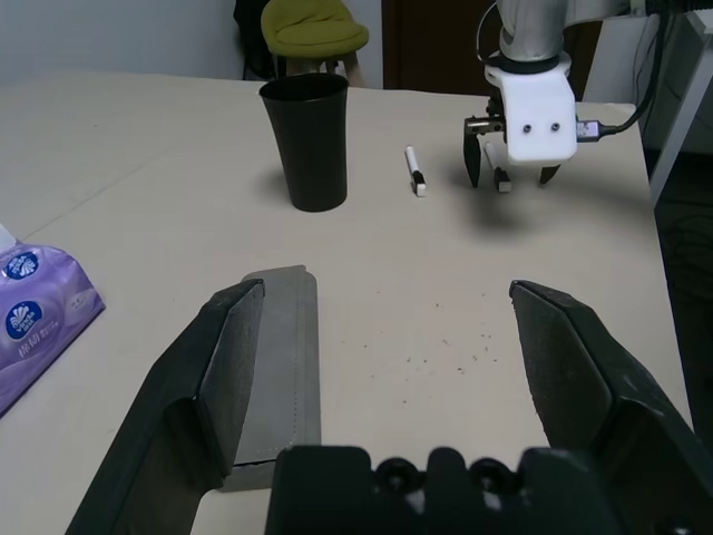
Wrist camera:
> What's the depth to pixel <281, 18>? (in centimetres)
161.0 cm.
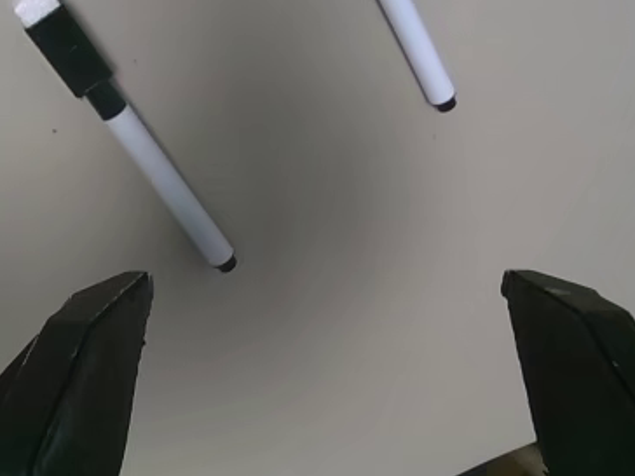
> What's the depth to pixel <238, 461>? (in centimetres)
28.3 cm.
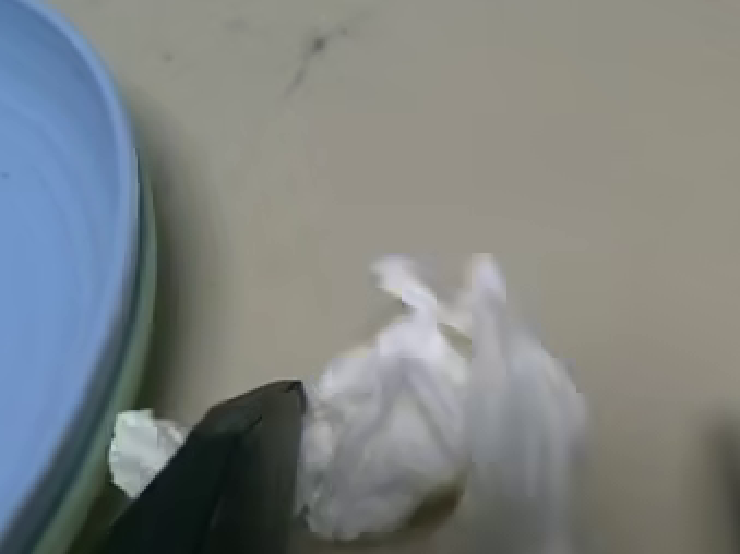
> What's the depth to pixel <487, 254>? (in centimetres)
16.2 cm.
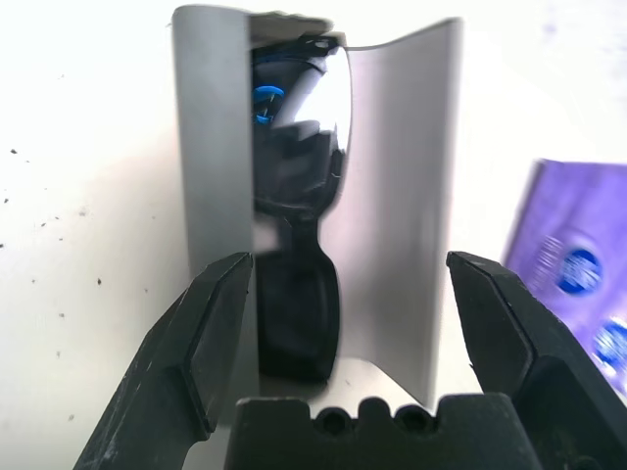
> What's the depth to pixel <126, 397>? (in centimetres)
6.8 cm.
